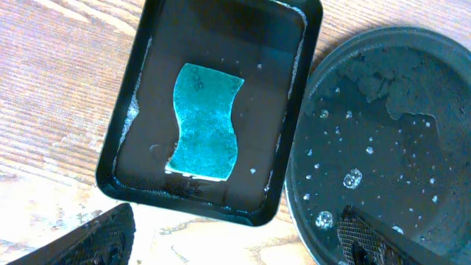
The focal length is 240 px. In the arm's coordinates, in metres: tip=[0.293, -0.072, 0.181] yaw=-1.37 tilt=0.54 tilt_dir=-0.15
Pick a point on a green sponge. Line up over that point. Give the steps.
Green sponge: at (203, 159)
Going straight down, the gripper lands at: (204, 169)
Offset right in the picture ≈ -0.002 m
Offset up in the picture ≈ 0.012 m
Picture right, in the arm's axes = (cos(yaw), sin(yaw)) = (cos(-1.37), sin(-1.37)) = (0.199, -0.980)
Picture up, in the arm's axes = (-sin(yaw), cos(yaw)) = (0.980, 0.199)
Move = offset right * picture right + offset up * picture up = -0.002 * (0.199, -0.980) + 0.012 * (0.980, 0.199) = (0.011, 0.004) m
New position = tip + move = (0.293, -0.072) + (0.011, 0.004) = (0.304, -0.068) m
Distance to move = sqrt(0.011^2 + 0.004^2) = 0.012 m
Already lined up (within 0.02 m)? 0.012 < 0.02, so yes
